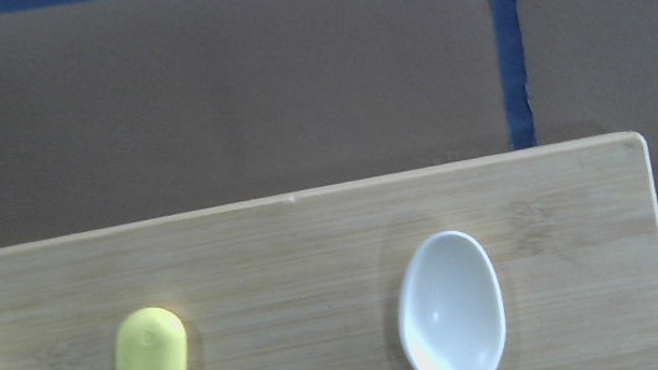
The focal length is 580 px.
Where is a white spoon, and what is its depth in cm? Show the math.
Position in the image: (453, 328)
Edge pixels: (404, 347), (502, 347)
Apparent span = 502 - 404 = 98 px
True span ≈ 3.2 cm
Depth = focal length · true span / apparent span = 580 · 3.2 / 98 = 18.9 cm
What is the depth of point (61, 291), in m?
0.20
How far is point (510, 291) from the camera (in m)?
0.20
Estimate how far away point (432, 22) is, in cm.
21.0
